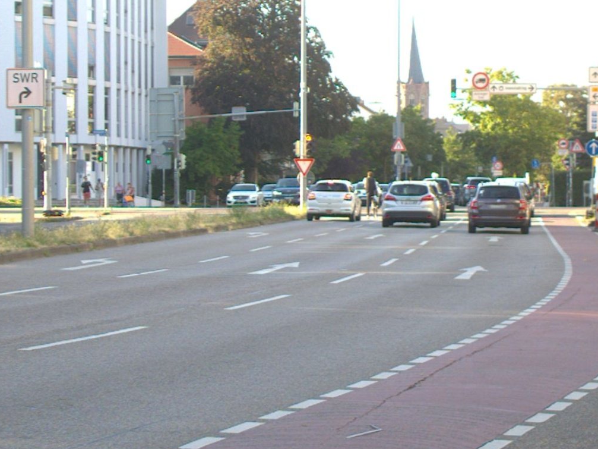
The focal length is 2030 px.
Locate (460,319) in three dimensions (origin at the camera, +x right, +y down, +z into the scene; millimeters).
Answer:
(1739, 1010, 22109)

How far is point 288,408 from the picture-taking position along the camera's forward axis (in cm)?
1313

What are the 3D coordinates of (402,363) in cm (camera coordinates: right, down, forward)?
(84, 111, 1657)

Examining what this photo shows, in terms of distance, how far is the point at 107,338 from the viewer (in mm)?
18430

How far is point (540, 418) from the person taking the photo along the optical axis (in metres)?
12.9

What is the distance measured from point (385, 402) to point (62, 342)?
4.94m

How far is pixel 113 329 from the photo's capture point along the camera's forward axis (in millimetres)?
19392

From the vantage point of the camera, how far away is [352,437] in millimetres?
11718

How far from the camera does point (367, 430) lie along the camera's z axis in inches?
476

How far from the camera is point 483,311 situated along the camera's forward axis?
2316 cm

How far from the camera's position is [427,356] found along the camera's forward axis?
1721cm

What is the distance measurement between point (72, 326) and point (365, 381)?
558 cm

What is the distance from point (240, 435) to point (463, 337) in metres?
7.84

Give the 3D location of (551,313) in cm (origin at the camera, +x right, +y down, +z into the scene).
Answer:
(286, 100, 2322)

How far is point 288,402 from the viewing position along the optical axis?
44.3 feet
